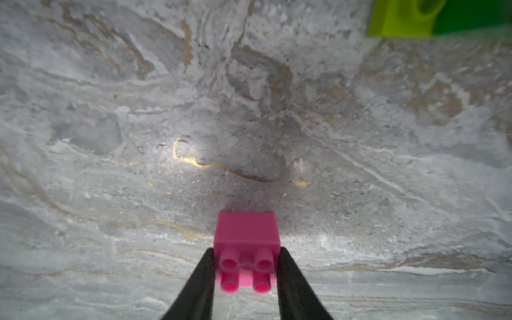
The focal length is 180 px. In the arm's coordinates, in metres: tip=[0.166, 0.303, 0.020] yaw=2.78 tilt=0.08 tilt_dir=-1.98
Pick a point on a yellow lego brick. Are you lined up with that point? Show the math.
Yellow lego brick: pixel (400, 18)
Where the gripper would land: (249, 258)
Gap right in the image ~ 0.048 m
Gap up in the image ~ 0.099 m
Image right, in the arm's axes = (cos(yaw), sin(yaw)) = (cos(2.78), sin(2.78)) = (-0.935, 0.354)
Image up, in the arm's axes = (-sin(yaw), cos(yaw)) = (-0.354, -0.935)
Move = gap right * image right + gap up * image up = 0.048 * (-0.935, 0.354) + 0.099 * (-0.354, -0.935) = (-0.080, -0.076) m
Goal = tip + move = (0.166, 0.303) + (-0.080, -0.076) = (0.086, 0.227) m
Length of the move = sqrt((-0.080)**2 + (-0.076)**2) = 0.110 m
Lined up (within 0.02 m)? 0.110 >= 0.02, so no
